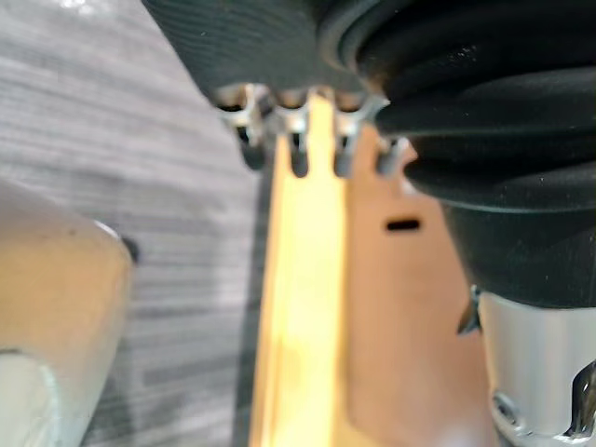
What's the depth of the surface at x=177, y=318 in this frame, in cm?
57.2 cm.
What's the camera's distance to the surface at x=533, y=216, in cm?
5.4 cm.
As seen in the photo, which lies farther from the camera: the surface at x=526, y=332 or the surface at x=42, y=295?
The surface at x=42, y=295.
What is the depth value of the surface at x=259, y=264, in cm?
69.3 cm.
